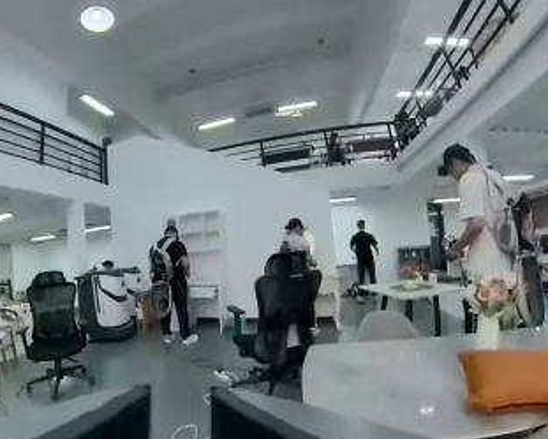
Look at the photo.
Is the surface at (245, 69) farther from the camera than the surface at (196, 323), or is it the other way around?

the surface at (245, 69)

distance from camera to the surface at (127, 291)? A rough figure will do.

3.6 metres

Is the surface at (316, 71) at less than 3.1 metres from the camera? Answer yes or no.

no

